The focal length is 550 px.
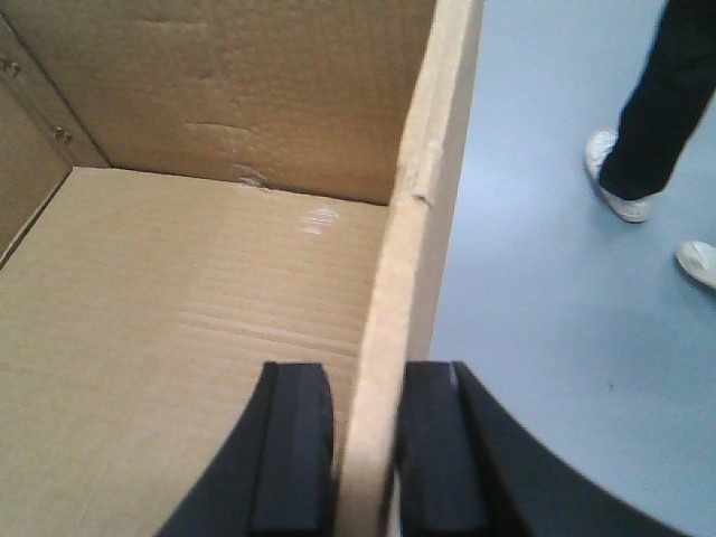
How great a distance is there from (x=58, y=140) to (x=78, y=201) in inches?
1.72

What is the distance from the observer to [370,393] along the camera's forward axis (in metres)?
0.100

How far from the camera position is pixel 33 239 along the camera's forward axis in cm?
37.1

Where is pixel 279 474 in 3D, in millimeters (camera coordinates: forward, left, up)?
(75, 11, -31)

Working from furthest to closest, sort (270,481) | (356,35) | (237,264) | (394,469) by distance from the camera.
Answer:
(237,264) → (356,35) → (394,469) → (270,481)

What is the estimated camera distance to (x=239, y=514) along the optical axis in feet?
0.223

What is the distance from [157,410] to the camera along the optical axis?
0.983ft

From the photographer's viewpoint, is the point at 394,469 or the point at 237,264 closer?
the point at 394,469

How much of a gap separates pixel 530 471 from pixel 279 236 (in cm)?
29.6

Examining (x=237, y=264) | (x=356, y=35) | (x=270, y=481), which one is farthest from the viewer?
(x=237, y=264)

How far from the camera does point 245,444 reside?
0.081m

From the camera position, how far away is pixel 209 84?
319mm

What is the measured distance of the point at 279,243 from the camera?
1.153 ft

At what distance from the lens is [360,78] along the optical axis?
279 millimetres

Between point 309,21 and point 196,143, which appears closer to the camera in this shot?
point 309,21

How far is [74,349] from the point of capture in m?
0.320

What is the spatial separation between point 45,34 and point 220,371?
0.215 m

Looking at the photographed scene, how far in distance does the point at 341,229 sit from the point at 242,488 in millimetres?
290

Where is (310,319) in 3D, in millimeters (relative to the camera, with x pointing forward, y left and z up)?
(322, 27, -41)

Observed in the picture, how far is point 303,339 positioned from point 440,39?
19.9cm

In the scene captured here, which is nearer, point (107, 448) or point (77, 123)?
point (107, 448)

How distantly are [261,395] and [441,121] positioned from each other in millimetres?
81

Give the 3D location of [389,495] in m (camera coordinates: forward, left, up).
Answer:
(0.095, -0.006, -0.042)
